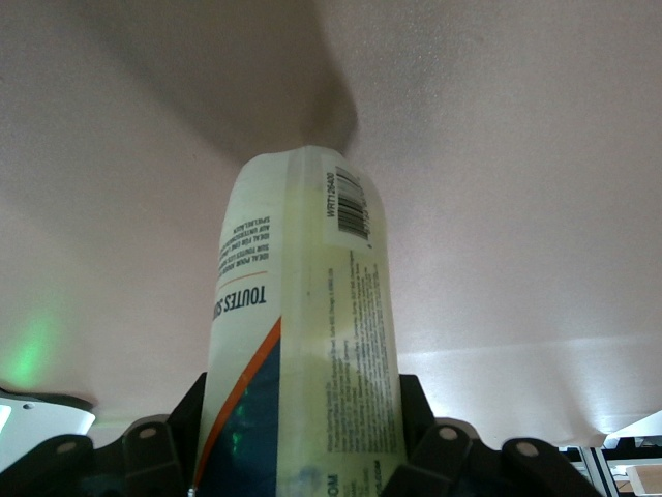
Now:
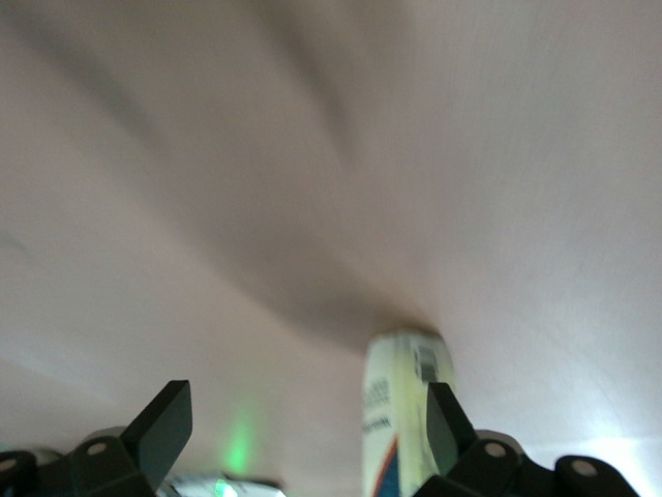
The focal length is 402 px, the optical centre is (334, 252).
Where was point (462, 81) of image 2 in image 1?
out of view
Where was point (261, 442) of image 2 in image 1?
[46, 328]
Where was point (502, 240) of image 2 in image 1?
out of view
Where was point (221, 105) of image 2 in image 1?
out of view
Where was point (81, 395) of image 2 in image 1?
out of view
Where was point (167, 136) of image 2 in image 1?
out of view
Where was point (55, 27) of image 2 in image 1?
out of view
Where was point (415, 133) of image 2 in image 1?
out of view
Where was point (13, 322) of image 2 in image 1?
out of view
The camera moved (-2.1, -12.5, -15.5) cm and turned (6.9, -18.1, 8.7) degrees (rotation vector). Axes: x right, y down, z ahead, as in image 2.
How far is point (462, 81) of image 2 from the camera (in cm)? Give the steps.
Same point in image 1: out of view, so can't triangulate
Depth ≈ 17.2 cm
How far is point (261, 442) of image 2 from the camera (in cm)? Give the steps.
Same point in image 1: (46, 328)
Lens distortion: small
Corrected for the turn = (46, 328) rotated by (-6.9, 18.1, -8.7) degrees = (217, 394)
Parallax in y = 394 - 442 = -48 px
Pixels from centre = 394 - 252 = 142 px
Depth = (focal length · move down - pixels from centre · move ahead) / parallax = (402 · (-12.5) - 142 · (-15.5)) / (-48) = (-5025 - (-2201)) / (-48) = -2824 / (-48) = 58.8 cm
